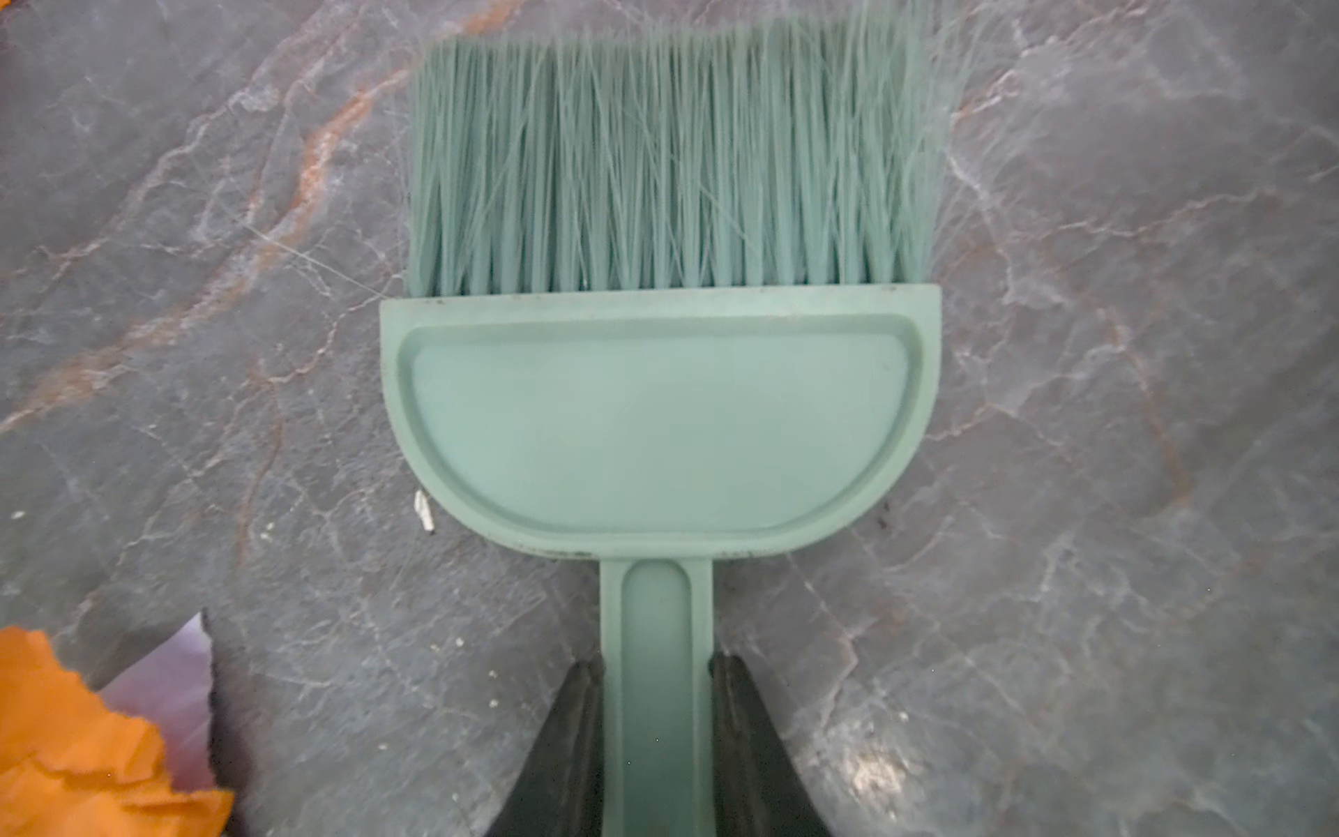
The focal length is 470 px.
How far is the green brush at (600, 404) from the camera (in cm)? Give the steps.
Actual span ≈ 11.0 cm
Edges: (383, 387), (923, 431)
Apparent span = √((923 - 383)² + (431 - 387)²) = 542 px
Depth = focal length × actual span / apparent span = 470 × 11.0 / 542 = 9.5 cm
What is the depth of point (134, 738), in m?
0.09
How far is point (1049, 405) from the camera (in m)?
0.10
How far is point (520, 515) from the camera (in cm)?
9.5
